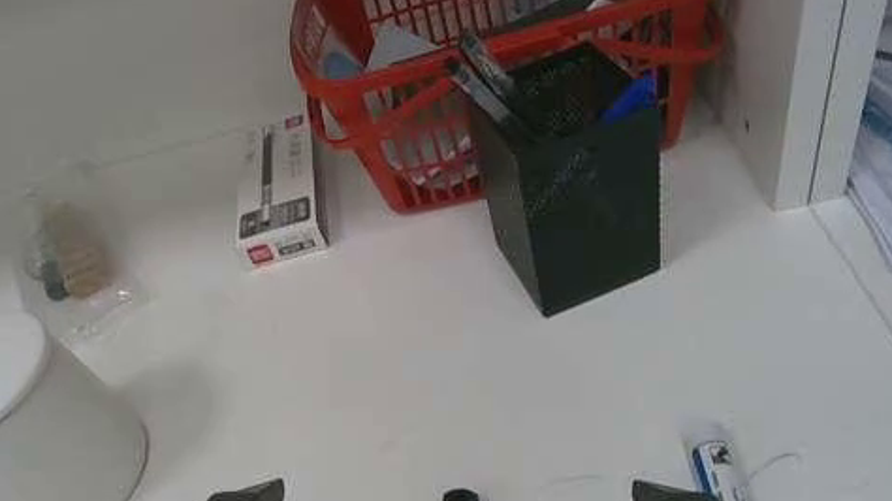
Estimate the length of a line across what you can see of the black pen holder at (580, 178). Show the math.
Real size ≈ 12.9 cm
Opposite edges: (540, 58), (617, 289)
Apparent size = √((617 - 540)² + (289 - 58)²) = 243 px
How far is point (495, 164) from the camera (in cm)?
37.0
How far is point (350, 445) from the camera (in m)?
0.381
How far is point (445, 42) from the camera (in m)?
0.550
